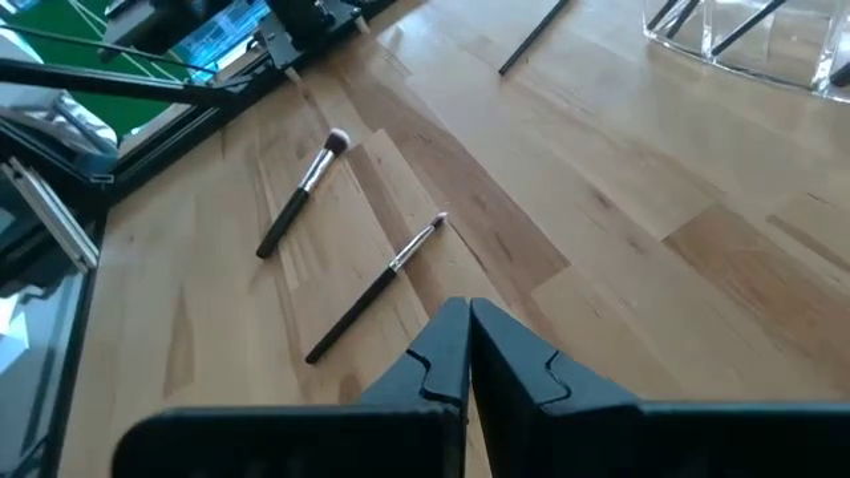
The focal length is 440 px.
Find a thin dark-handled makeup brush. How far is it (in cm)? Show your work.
Position in the image: (338, 141)
Edges: (264, 257), (344, 132)
Span in pixels = √((344 − 264)² + (257 − 132)²) = 148 px
Physical span ≈ 13.5 cm
Distance from the camera = focal length × physical span ÷ span in pixels = 440 × 13.5 ÷ 148 = 40.1 cm
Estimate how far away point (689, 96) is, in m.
0.278
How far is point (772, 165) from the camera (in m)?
0.231
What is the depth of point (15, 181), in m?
0.482
